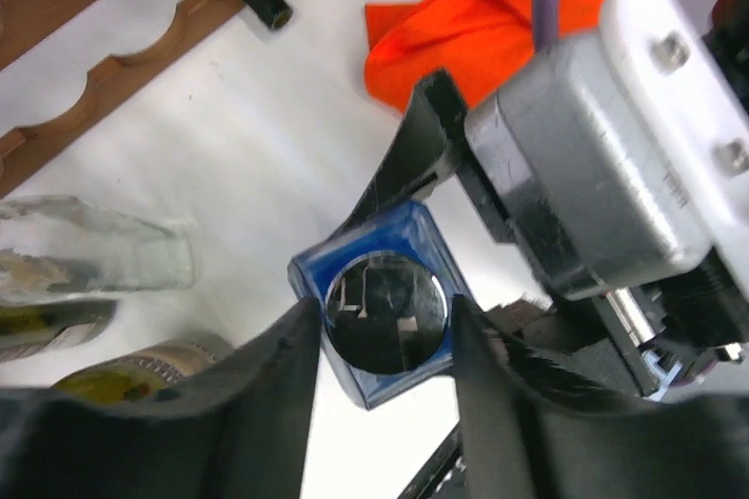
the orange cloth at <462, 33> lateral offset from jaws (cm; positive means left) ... -7
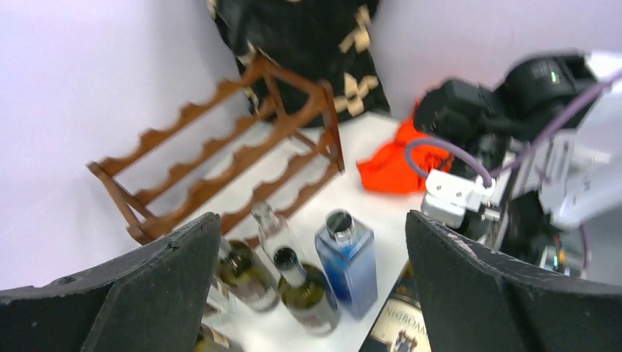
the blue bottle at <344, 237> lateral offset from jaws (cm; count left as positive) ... -4
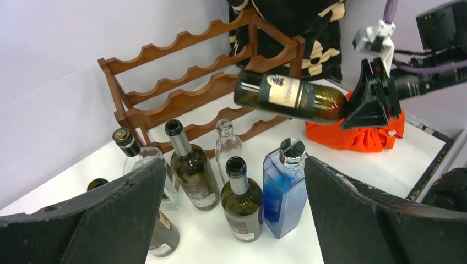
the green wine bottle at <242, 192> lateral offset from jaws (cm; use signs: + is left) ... -1
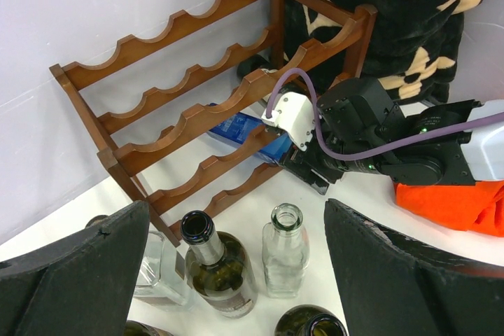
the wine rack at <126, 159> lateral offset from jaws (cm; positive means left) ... 13
